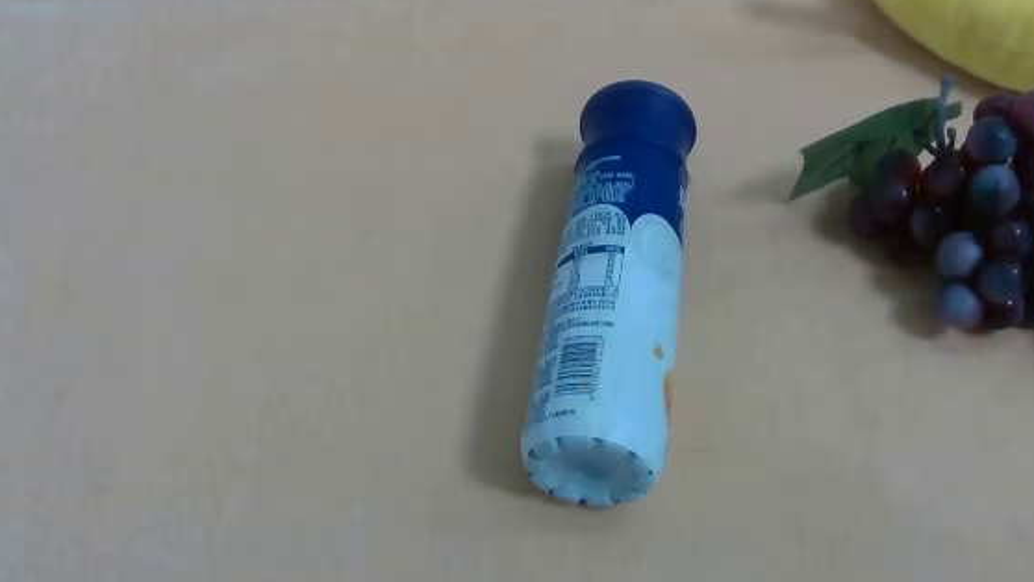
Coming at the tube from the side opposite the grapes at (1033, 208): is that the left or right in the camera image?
left

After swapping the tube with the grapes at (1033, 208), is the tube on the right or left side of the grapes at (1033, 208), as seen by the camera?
right

